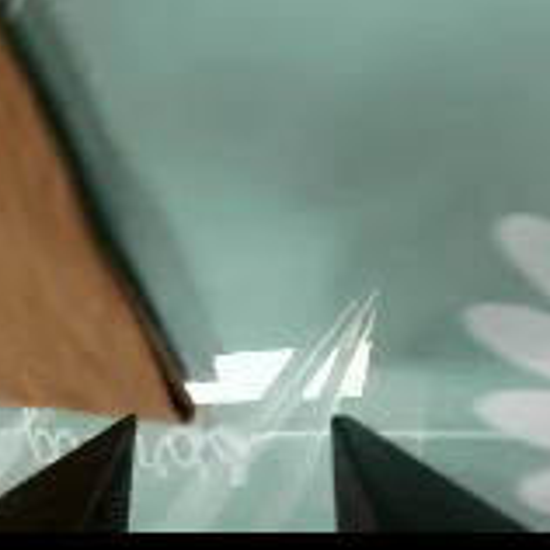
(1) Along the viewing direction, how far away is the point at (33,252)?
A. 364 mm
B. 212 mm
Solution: B. 212 mm
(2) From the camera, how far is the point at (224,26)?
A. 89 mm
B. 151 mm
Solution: B. 151 mm
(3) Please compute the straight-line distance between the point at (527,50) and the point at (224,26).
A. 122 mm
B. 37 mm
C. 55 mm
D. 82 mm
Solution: C. 55 mm
